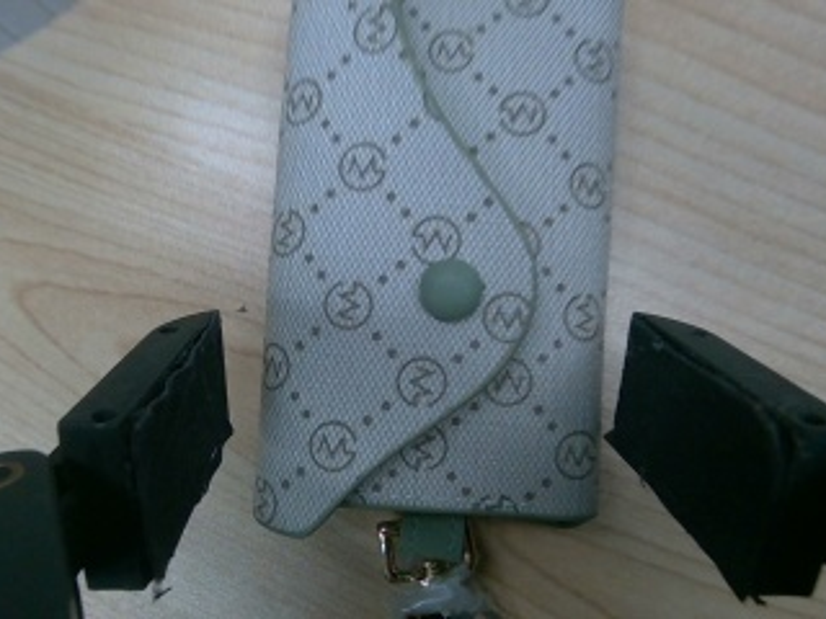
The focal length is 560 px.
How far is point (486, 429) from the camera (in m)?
0.098
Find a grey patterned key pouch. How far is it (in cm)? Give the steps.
Pixel: (440, 233)
Opposite edges: (272, 258), (604, 275)
Size in the image = √((604 - 272)² + (275 - 258)²) = 332 px
Physical size ≈ 6.0 cm
Distance = focal length · physical size / size in the image = 560 · 6.0 / 332 = 10.1 cm
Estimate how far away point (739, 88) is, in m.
0.119
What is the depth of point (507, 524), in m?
0.117
